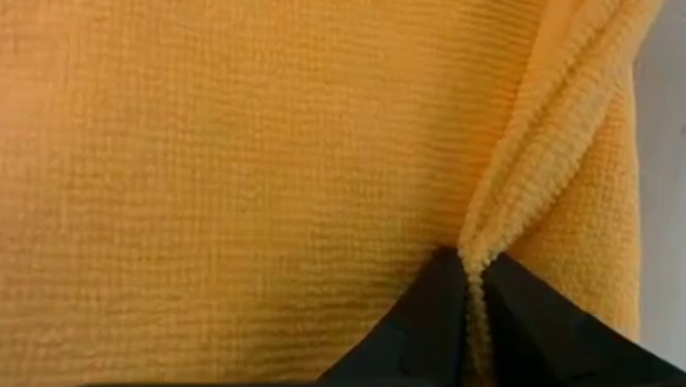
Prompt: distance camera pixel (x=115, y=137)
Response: 10.9 centimetres

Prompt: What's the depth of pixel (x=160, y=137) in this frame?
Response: 11.0 centimetres

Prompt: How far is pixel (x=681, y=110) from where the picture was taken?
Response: 11.0 centimetres

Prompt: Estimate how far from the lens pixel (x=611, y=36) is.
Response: 11.4 centimetres

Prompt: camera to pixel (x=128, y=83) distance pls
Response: 11.0 centimetres

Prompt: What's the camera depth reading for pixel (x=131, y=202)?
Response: 10.8 centimetres

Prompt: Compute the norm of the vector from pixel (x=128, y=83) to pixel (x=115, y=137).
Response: 1.1 centimetres

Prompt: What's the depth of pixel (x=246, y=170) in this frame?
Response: 11.1 centimetres

